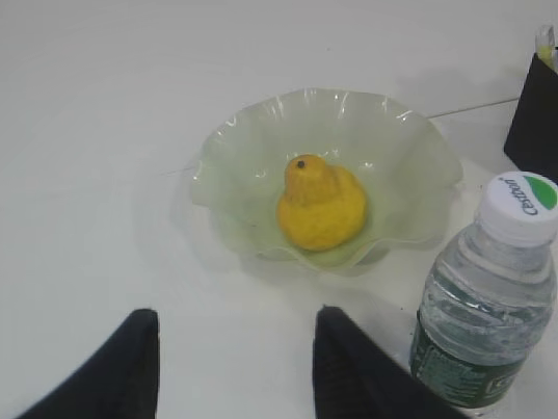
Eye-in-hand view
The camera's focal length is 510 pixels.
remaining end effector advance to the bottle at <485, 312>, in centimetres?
11.7 cm.

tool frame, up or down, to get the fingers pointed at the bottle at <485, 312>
Down.

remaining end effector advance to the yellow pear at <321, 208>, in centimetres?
26.9 cm.

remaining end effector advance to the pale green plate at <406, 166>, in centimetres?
34.2 cm.

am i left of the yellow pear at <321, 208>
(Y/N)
Y.

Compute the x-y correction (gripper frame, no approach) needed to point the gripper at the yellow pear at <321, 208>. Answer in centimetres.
Right 7.0 cm; down 6.8 cm.

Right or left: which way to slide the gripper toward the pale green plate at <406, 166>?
Right.

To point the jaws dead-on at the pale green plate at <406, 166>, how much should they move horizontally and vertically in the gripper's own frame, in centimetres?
Right 15.7 cm; down 5.6 cm.

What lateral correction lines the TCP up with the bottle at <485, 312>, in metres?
Right 0.124 m.

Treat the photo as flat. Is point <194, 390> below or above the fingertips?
Below.

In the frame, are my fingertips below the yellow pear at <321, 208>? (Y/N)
Y.

